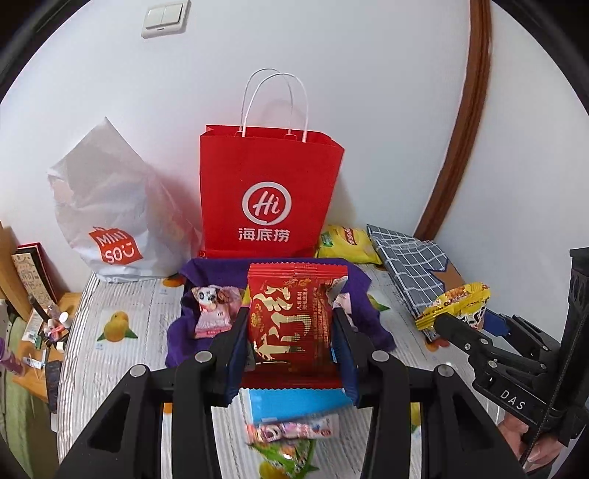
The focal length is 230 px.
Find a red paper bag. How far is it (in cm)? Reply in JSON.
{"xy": [267, 182], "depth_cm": 35.3}
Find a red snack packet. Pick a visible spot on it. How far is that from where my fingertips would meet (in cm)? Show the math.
Where the fingertips would meet: pixel (290, 315), depth ~ 13.1 cm
Red snack packet: pixel (289, 328), depth ~ 9.6 cm
Ahead = object depth - fingertip depth = 9.6 - 13.1 = -3.5 cm
Right of the fingertips ~ 0.0 cm
Down from the fingertips ~ -0.3 cm
Straight-line distance = sqrt(ahead**2 + right**2 + down**2) = sqrt((-3.5)**2 + 0.0**2 + (-0.3)**2) = 3.5 cm
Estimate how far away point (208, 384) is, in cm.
6.4
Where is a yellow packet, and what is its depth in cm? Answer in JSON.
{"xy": [338, 241], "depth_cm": 52.0}
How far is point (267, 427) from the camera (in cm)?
23.0
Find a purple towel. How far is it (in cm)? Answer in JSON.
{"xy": [201, 272], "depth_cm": 41.5}
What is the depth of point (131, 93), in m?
0.27
